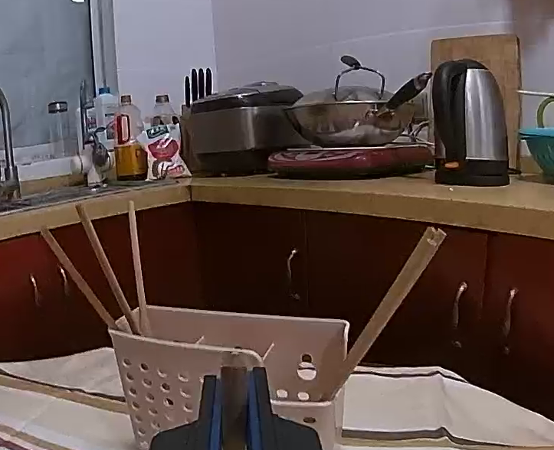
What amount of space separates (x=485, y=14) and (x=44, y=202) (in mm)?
1191

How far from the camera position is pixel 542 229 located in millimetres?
552

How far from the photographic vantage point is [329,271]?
2.794 ft

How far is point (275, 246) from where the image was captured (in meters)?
0.944

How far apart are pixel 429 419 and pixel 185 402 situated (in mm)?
270

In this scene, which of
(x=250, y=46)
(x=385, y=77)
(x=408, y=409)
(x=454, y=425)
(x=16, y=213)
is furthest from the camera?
(x=250, y=46)

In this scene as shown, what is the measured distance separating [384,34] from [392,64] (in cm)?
9.6

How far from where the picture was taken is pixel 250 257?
100.3cm

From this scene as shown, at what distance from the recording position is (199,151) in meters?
1.246

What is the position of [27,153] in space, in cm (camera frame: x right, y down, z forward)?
(-84.7, -26.5, 144.8)

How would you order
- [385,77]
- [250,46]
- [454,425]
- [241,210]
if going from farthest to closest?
[250,46], [385,77], [241,210], [454,425]

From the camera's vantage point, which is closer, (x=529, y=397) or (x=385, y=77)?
(x=529, y=397)

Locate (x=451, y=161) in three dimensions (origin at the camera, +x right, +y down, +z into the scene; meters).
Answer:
(0.312, -0.118, 0.796)

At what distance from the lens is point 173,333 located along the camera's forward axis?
397 mm

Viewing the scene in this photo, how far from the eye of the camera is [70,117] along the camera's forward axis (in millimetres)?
1457

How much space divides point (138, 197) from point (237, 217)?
0.229 metres

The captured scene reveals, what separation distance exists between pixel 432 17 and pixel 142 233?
961mm

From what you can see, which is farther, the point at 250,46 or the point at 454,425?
the point at 250,46

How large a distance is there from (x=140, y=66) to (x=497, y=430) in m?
1.592

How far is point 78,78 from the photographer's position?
1.594m

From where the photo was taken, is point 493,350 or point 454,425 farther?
point 493,350

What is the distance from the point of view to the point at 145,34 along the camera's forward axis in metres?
1.605

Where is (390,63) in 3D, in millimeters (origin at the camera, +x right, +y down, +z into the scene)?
(336, -474, 1297)
